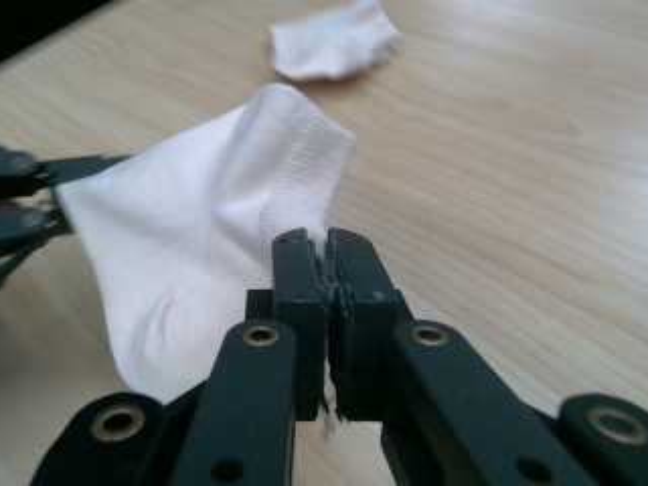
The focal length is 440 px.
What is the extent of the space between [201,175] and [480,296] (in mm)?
141

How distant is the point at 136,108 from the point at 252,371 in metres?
0.309

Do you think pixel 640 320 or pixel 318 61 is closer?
pixel 640 320

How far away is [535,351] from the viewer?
0.194 metres

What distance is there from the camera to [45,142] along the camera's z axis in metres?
0.301

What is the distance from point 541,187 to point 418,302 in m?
0.099

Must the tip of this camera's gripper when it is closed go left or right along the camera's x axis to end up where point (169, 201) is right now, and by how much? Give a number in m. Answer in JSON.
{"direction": "left", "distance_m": 0.046}

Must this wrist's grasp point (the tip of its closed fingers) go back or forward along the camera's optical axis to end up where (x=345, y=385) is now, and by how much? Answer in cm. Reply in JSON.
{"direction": "back", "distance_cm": 3.2}

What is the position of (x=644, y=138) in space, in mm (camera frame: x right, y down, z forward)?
(178, -58, 262)

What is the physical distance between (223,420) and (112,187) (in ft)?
0.353

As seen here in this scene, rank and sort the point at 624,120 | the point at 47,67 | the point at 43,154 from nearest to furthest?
the point at 624,120
the point at 43,154
the point at 47,67

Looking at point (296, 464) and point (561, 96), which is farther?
point (561, 96)

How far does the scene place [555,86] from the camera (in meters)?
0.295

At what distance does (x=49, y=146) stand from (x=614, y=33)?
1.328 feet

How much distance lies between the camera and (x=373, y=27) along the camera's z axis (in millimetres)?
320

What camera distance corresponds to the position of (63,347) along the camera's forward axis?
206 millimetres

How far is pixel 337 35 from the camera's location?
1.023 feet

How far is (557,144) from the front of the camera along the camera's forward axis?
264 mm

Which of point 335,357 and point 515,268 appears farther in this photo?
point 515,268

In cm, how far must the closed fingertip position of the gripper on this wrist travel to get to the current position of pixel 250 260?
2.7

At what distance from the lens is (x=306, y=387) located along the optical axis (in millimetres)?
79

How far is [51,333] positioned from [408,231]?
190 millimetres

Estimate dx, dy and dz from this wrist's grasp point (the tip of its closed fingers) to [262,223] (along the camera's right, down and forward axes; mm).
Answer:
(-15, -12, 8)

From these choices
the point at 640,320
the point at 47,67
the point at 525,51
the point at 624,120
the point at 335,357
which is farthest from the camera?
the point at 47,67

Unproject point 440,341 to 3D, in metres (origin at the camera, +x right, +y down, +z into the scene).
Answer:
(0.019, 0.016, 0.073)

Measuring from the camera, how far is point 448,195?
24.7 cm

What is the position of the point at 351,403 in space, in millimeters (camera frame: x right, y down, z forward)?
(5, 29, 81)
